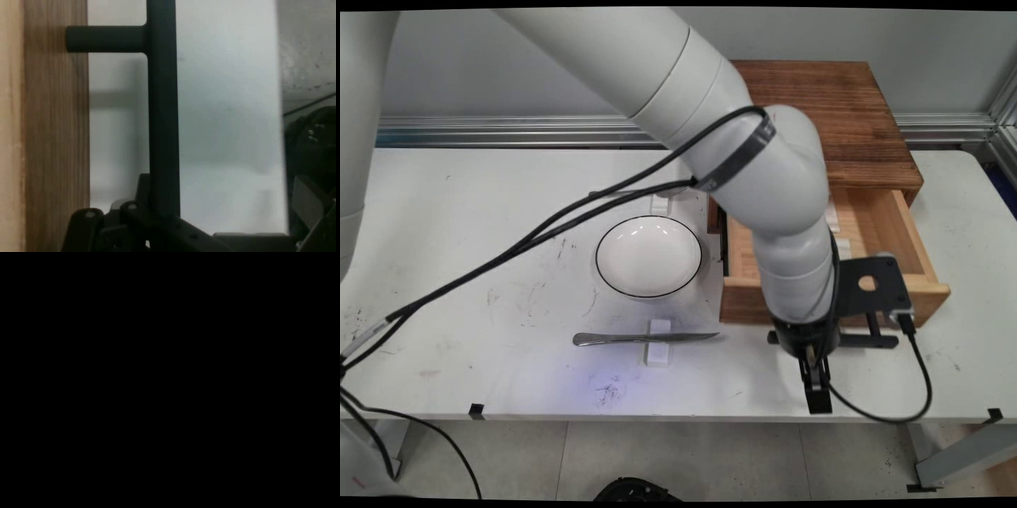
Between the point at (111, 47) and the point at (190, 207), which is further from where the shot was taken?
point at (190, 207)
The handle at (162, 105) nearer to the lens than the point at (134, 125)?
yes
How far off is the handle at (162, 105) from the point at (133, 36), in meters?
0.034
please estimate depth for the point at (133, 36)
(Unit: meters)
0.136
